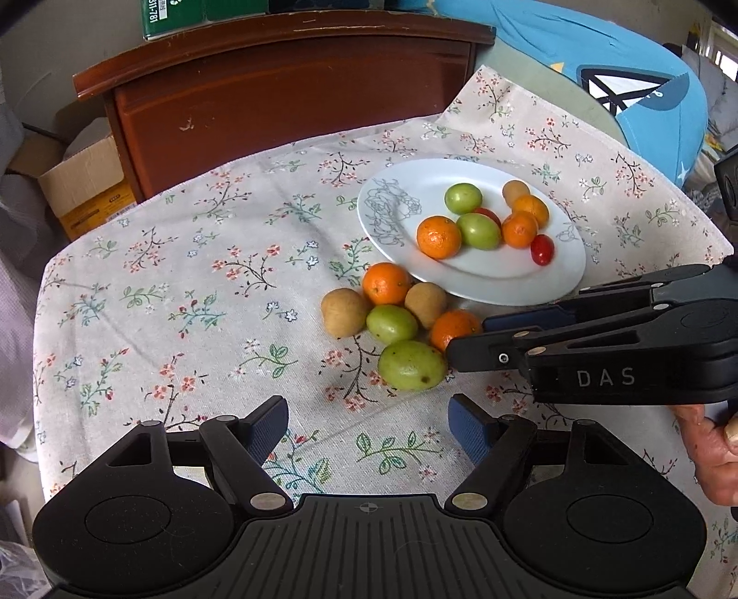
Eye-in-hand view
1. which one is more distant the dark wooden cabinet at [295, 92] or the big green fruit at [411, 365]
It's the dark wooden cabinet.
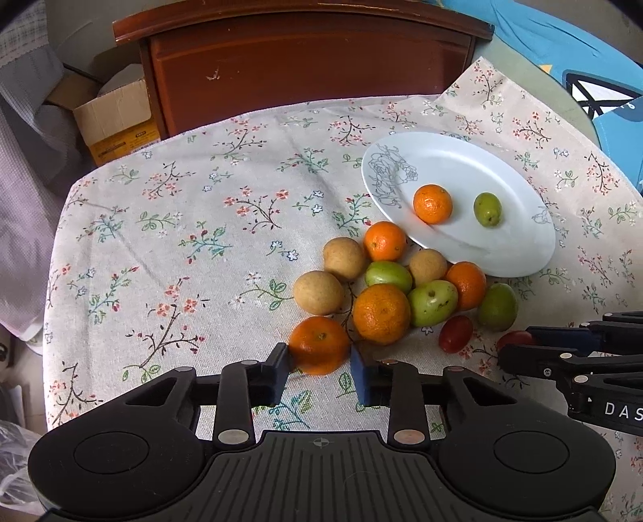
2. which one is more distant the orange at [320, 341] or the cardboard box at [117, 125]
It's the cardboard box.
